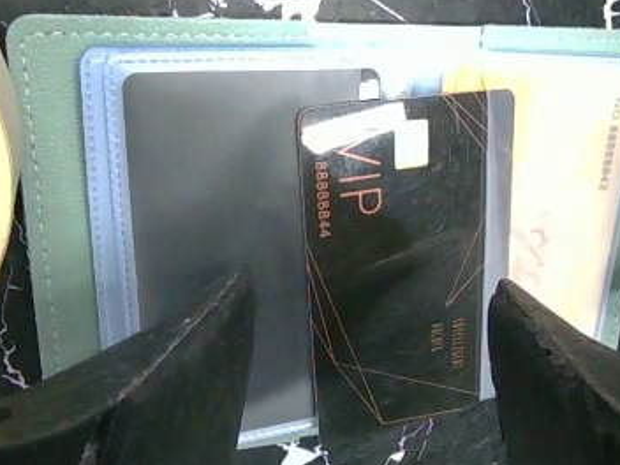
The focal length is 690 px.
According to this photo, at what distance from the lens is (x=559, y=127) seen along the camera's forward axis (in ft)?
0.549

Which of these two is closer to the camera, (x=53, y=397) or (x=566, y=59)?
(x=53, y=397)

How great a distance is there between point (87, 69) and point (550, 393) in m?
0.100

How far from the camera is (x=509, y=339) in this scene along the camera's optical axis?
123 millimetres

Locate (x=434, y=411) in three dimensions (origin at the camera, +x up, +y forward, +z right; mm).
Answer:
(-47, 182, 33)

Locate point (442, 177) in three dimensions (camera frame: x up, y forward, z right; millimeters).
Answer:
(13, 160, 31)

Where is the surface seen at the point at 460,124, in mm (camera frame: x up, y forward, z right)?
(25, 157, 35)

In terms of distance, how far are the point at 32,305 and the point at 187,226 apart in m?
0.038

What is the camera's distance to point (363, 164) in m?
0.153

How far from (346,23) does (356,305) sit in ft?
0.212

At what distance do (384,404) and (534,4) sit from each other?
0.107 metres

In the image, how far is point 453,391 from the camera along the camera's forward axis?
7.16 inches

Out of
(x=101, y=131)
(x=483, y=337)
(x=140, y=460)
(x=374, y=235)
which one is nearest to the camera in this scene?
(x=140, y=460)

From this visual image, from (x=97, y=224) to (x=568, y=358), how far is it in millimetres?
94

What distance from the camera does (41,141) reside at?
0.138 meters

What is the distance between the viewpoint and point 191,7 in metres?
0.143

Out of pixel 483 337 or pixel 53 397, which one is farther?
pixel 483 337

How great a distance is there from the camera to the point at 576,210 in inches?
6.97

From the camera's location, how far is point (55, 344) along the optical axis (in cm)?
15.2

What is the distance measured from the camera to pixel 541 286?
0.597ft

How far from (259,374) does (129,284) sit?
0.037 m

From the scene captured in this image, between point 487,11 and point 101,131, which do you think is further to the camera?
point 487,11

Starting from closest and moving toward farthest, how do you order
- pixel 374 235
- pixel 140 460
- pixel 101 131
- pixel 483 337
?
pixel 140 460, pixel 101 131, pixel 374 235, pixel 483 337
